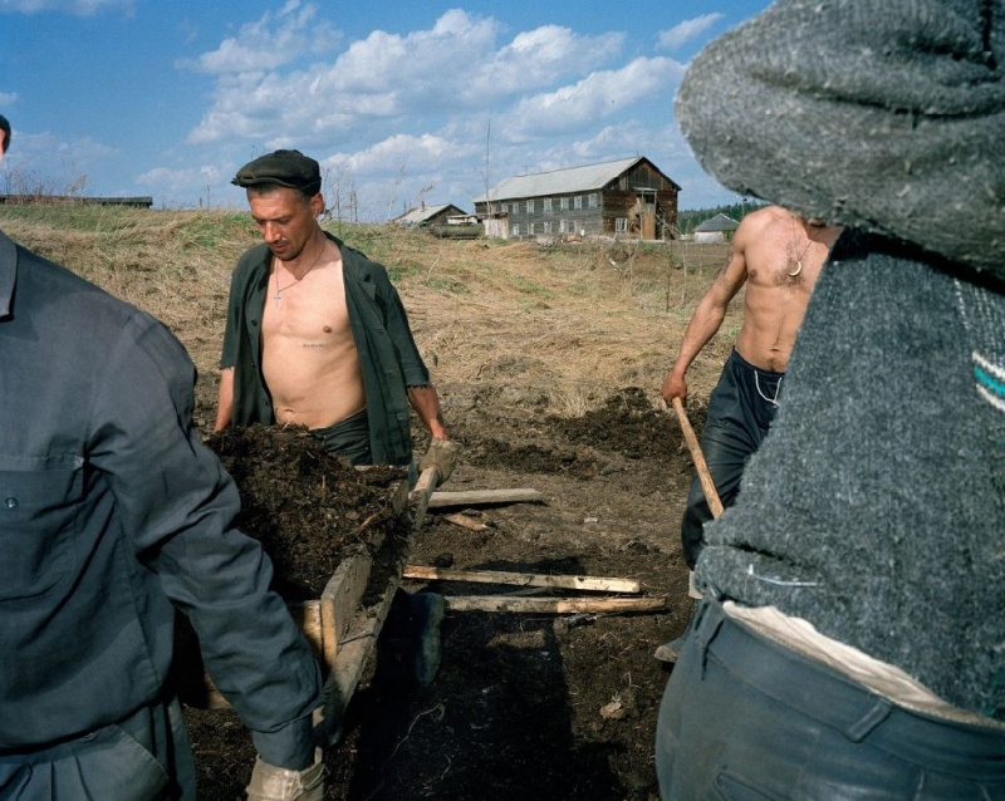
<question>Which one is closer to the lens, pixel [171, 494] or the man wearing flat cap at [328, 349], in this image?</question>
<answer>Pretty sure it's pixel [171, 494].</answer>
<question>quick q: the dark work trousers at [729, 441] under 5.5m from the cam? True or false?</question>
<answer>True</answer>
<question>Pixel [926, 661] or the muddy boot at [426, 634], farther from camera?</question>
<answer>I think the muddy boot at [426, 634].</answer>
